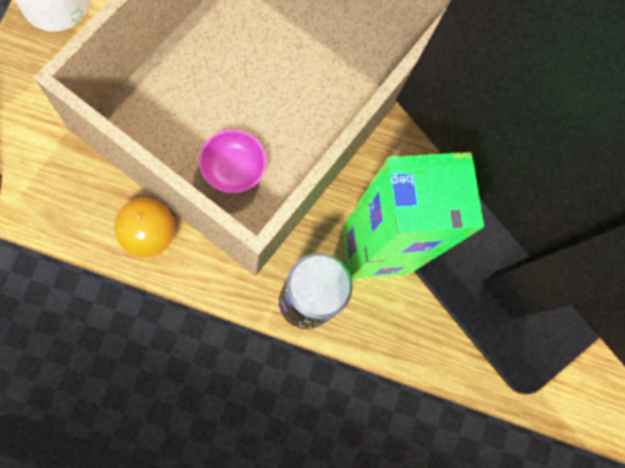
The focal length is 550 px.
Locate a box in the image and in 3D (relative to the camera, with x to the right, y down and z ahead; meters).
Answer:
[412, 214], at (0.082, -0.015, 0.468)

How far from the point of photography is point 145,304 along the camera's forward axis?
1.282 meters

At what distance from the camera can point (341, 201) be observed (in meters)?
0.694

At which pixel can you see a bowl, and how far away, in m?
(233, 161), 0.682 m

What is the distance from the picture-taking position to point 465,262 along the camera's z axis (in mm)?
684

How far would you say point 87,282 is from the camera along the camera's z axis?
4.191 feet

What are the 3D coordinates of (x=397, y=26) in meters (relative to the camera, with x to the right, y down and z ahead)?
(0.112, -0.275, 0.766)

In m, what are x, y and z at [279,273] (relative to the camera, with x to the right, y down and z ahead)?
(-0.041, 0.049, 0.660)

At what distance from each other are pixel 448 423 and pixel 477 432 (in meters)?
0.071

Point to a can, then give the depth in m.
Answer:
(315, 291), 0.536 m

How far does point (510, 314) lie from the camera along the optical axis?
2.194 ft

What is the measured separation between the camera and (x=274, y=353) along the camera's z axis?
4.241 ft

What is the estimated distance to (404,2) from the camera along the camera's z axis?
0.726 metres

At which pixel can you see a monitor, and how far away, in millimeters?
(588, 161), 469 millimeters

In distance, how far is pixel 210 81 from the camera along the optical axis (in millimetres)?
711

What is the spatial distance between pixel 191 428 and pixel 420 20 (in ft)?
3.164
